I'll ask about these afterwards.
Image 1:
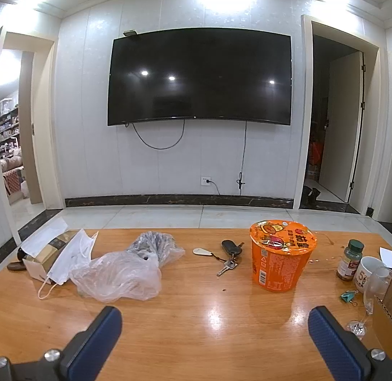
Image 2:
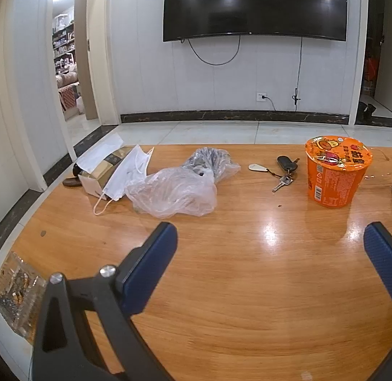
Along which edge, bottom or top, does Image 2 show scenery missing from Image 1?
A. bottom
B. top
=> A
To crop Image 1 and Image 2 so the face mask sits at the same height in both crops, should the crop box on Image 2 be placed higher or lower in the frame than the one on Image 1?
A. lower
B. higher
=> B
